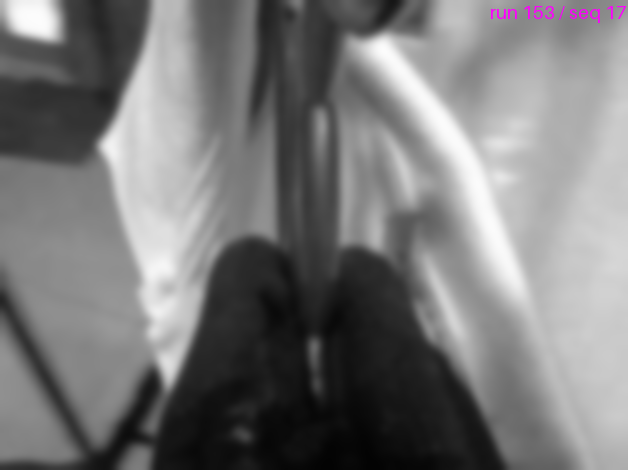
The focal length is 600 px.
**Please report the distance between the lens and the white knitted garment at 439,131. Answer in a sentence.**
It's roughly 8.8 centimeters from the lens.

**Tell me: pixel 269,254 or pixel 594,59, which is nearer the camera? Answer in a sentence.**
Pixel 269,254 is nearer.

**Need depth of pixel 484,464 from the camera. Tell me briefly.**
About 6.4 centimeters.

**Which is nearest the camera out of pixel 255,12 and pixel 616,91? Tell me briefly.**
Should be pixel 255,12.

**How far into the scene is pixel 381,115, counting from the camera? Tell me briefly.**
Maybe 9.0 centimeters.

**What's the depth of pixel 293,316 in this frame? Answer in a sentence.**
It's 7.6 centimeters away.

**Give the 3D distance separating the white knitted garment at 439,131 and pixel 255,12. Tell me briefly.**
3.9 centimeters

